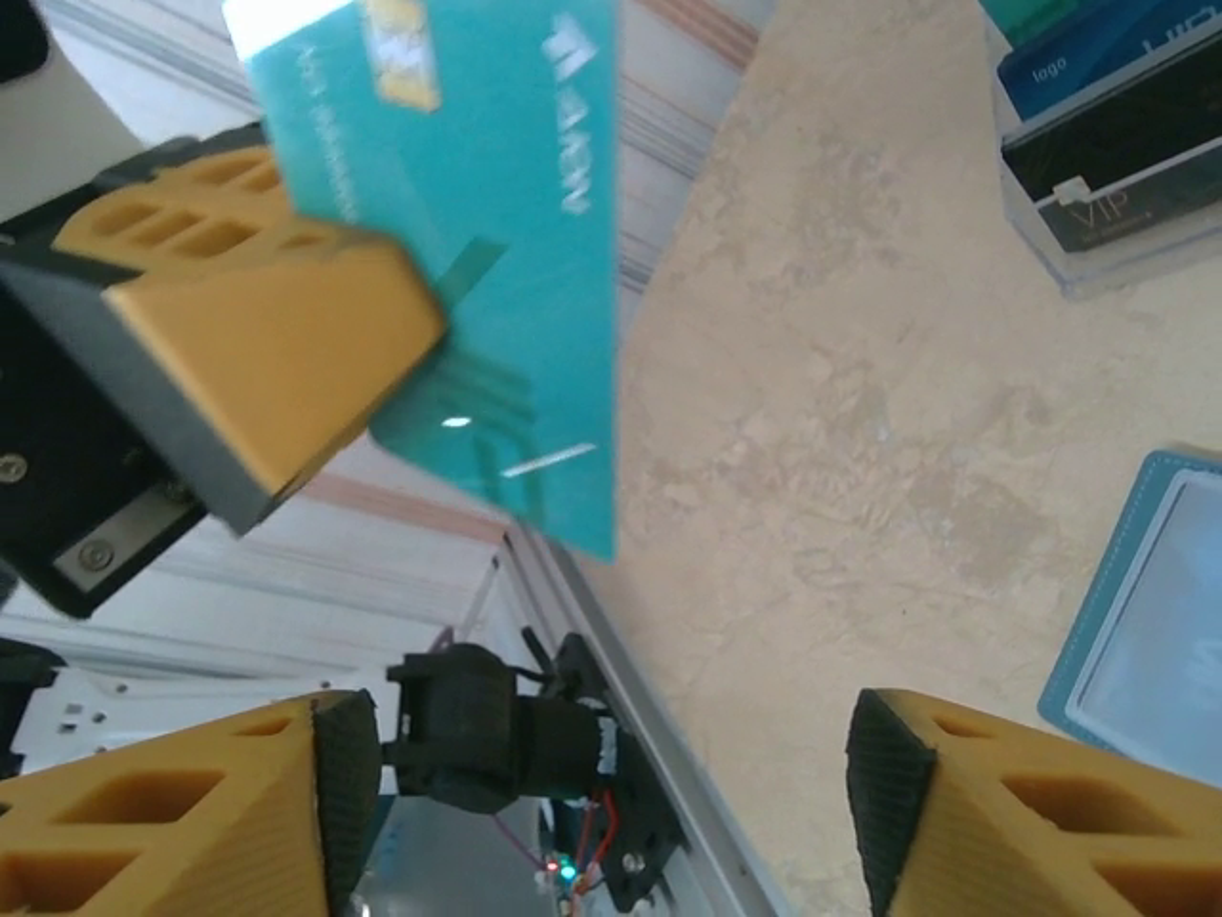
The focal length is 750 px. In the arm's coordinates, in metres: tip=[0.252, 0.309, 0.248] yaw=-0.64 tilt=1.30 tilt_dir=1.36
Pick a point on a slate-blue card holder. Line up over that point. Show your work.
Slate-blue card holder: at (1150, 616)
Where the gripper would land: right of the picture
Gap right in the picture ≈ -0.017 m
Gap up in the picture ≈ 0.071 m
Picture right, in the arm's axes = (cos(yaw), sin(yaw)) = (cos(-0.64), sin(-0.64)) = (0.802, -0.597)
Picture up, in the arm's axes = (-sin(yaw), cos(yaw)) = (0.597, 0.802)
Move = gap right × picture right + gap up × picture up = -0.017 × (0.802, -0.597) + 0.071 × (0.597, 0.802) = (0.029, 0.067) m
Goal = tip + move = (0.252, 0.309) + (0.029, 0.067) = (0.281, 0.376) m
Distance to move = √(0.029² + 0.067²) = 0.073 m
Lined up already (within 0.02 m)? 0.073 ≥ 0.02, so no
